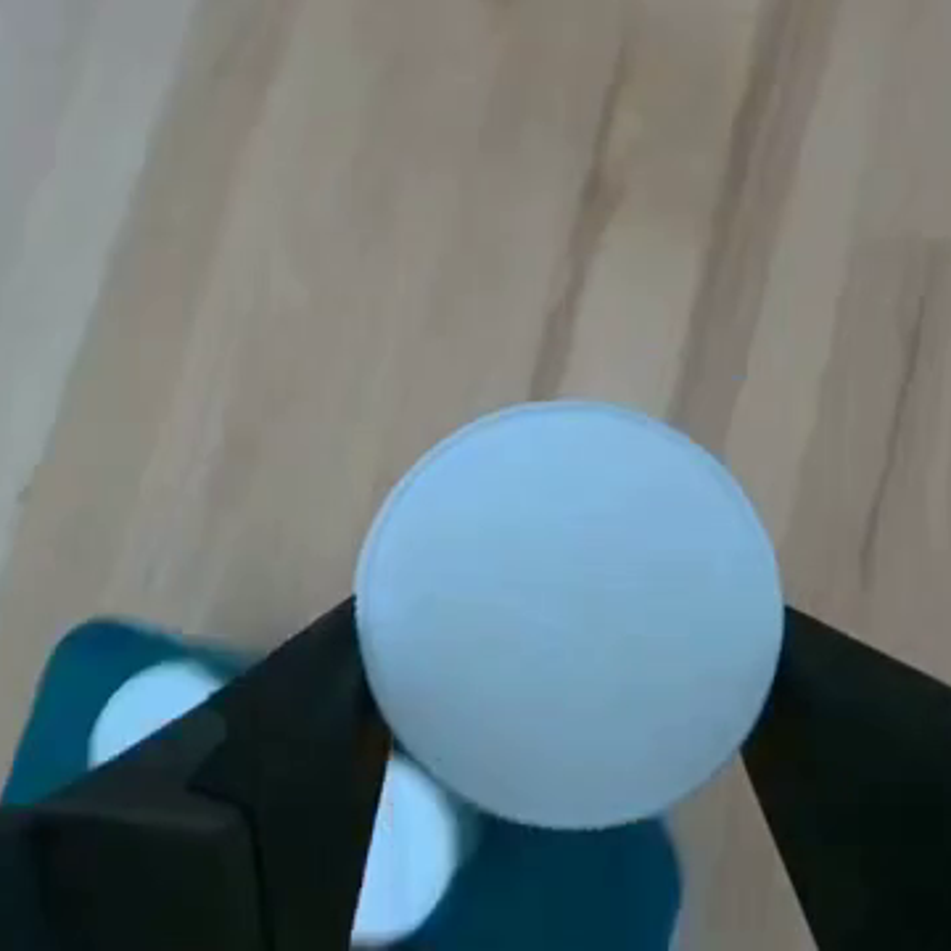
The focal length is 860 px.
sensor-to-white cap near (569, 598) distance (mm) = 92
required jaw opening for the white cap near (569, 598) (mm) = 44
